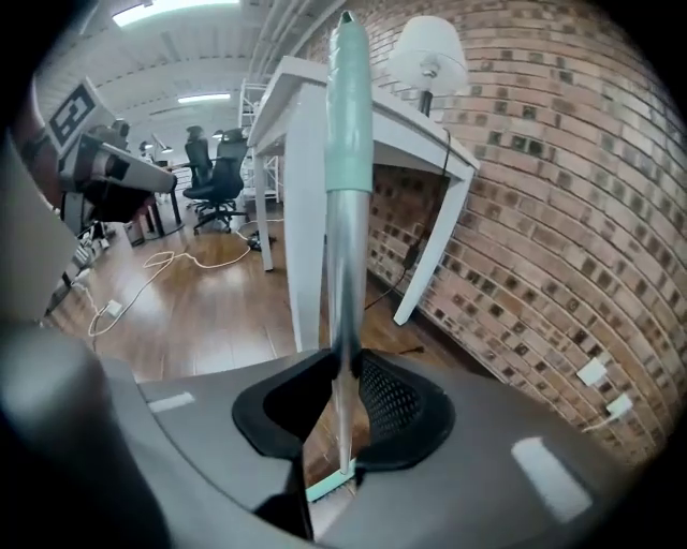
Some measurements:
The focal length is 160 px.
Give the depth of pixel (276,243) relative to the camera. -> Pixel (276,243) is at a depth of 53.2 inches.
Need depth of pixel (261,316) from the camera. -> Looking through the camera, pixel (261,316) is about 28.4 inches away.
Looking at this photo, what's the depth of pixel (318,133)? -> The depth of pixel (318,133) is 6.2 inches.
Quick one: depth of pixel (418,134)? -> Pixel (418,134) sits 8.8 inches from the camera.
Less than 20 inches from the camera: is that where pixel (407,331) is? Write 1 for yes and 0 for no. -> 0
